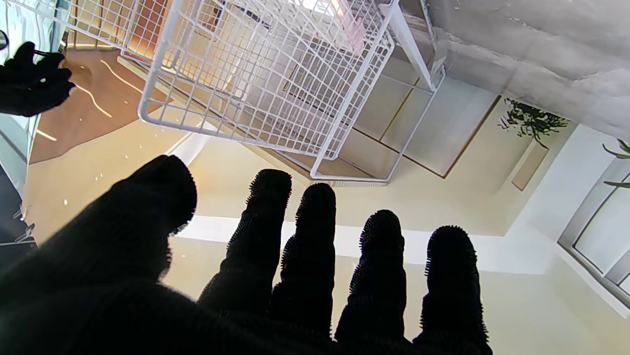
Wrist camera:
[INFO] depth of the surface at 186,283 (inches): 25.5
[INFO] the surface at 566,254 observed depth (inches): 16.3
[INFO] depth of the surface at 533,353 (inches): 16.4
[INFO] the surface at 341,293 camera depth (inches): 19.6
